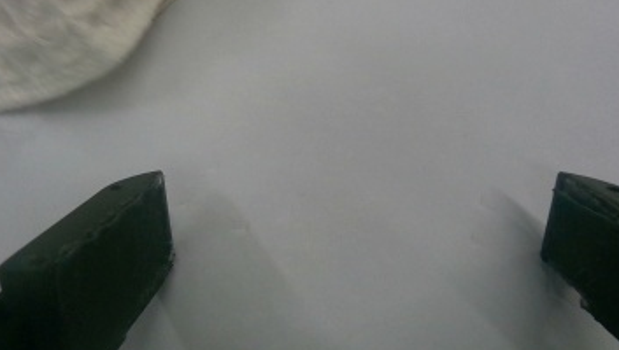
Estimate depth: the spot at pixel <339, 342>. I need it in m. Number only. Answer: 0.088
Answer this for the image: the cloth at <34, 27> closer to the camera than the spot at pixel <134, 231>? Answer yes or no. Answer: no
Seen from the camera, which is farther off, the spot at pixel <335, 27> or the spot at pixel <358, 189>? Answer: spot at pixel <335, 27>
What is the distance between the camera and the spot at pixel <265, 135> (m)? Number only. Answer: 0.111
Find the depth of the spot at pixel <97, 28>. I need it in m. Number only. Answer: 0.115
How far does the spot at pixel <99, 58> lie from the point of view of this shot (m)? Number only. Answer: 0.117
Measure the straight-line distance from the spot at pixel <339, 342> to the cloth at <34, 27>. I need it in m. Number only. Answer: 0.124
